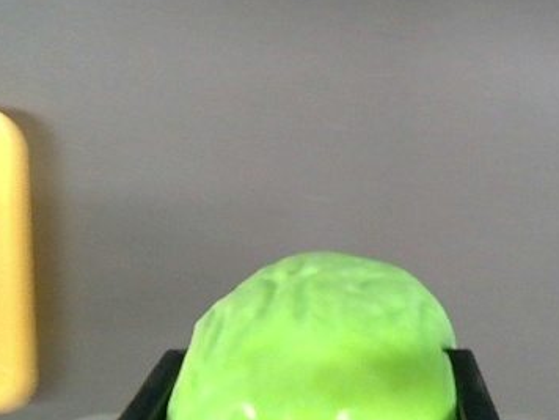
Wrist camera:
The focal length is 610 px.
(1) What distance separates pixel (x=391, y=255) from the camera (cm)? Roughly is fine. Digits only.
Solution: 52
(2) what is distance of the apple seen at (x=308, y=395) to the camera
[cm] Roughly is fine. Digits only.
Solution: 12
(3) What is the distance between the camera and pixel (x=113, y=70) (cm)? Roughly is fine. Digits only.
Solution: 51
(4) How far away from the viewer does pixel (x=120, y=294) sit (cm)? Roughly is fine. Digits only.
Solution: 55
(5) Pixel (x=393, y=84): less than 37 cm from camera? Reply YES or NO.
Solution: NO.
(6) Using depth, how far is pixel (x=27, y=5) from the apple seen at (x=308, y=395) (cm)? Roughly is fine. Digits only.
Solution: 48
